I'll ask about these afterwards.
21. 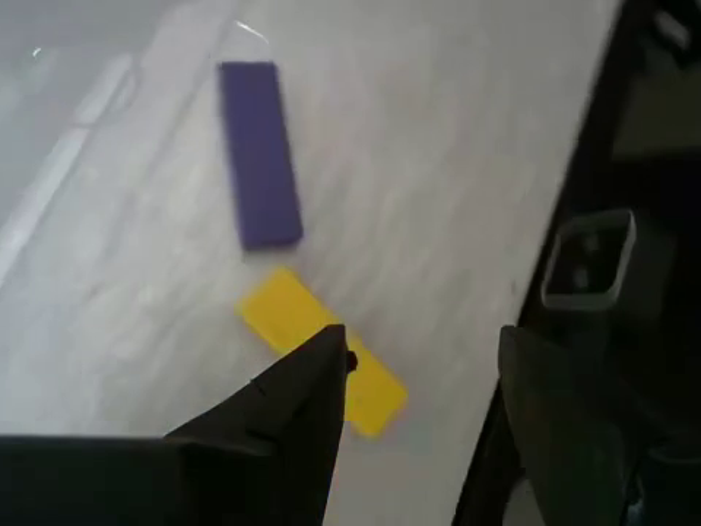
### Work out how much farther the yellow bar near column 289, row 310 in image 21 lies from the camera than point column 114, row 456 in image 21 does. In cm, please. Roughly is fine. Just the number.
16

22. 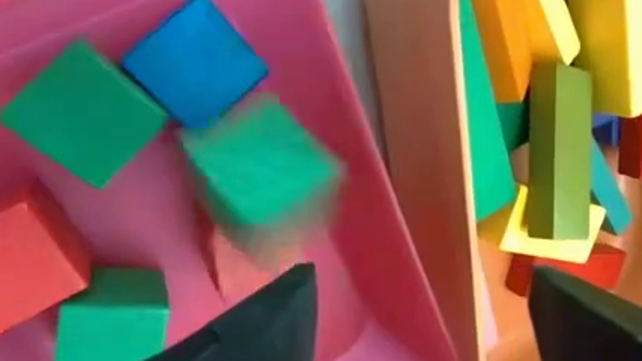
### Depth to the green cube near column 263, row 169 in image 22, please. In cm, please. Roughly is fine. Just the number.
14

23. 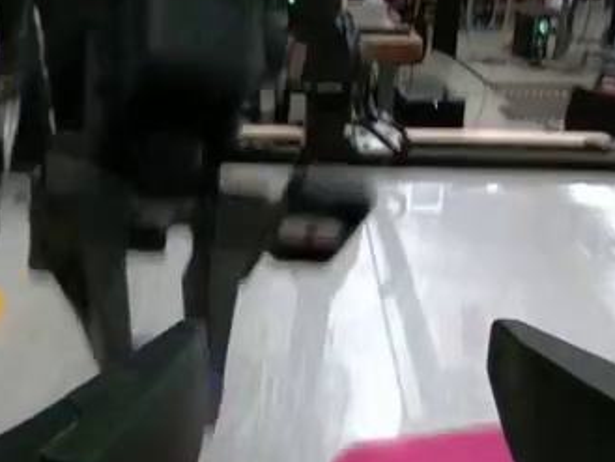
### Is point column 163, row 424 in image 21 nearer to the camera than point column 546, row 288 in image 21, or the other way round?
point column 163, row 424 in image 21

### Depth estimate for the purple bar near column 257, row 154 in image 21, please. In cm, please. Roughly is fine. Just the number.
20

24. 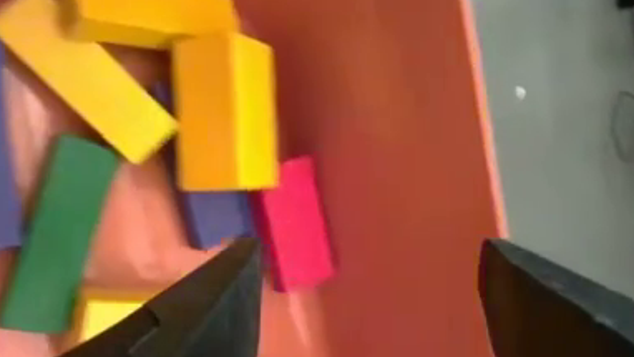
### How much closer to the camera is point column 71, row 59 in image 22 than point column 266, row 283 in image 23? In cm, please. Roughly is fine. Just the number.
33

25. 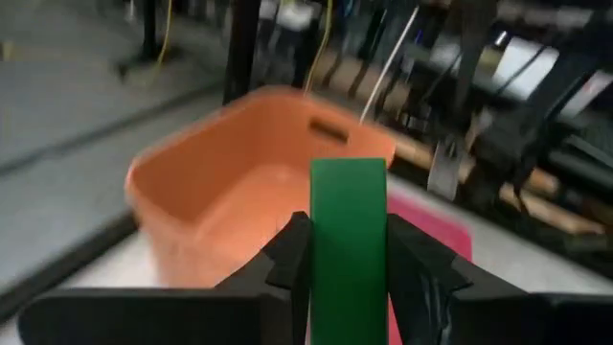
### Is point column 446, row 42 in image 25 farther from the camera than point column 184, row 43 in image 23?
Yes

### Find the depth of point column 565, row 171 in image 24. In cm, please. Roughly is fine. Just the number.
207

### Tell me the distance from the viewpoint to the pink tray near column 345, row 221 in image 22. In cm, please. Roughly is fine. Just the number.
20

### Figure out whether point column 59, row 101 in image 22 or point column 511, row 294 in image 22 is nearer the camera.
point column 59, row 101 in image 22

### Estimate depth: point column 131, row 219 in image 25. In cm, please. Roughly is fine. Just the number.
33

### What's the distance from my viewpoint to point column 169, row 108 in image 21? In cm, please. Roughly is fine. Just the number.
21

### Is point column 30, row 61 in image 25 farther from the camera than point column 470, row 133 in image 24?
Yes

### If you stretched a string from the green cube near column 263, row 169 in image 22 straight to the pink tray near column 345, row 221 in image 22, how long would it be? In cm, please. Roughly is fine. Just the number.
6

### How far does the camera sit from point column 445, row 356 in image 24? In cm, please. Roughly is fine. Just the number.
23

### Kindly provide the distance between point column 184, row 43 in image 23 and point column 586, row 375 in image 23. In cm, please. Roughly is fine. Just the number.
16

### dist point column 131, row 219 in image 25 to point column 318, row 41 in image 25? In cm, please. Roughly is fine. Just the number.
193

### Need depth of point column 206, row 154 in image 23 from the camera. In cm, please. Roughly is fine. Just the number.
24

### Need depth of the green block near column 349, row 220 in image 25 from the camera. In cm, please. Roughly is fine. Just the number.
9

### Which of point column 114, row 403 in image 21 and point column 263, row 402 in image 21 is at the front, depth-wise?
point column 263, row 402 in image 21

